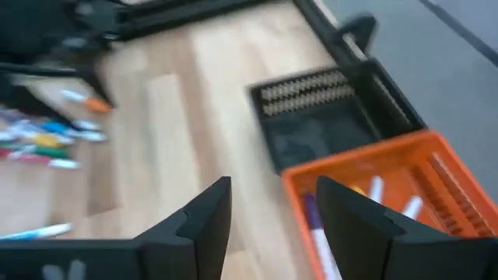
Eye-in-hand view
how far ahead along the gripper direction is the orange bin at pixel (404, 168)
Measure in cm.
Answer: 14.6 centimetres
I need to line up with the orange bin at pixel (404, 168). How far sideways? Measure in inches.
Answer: Right 6.1 inches
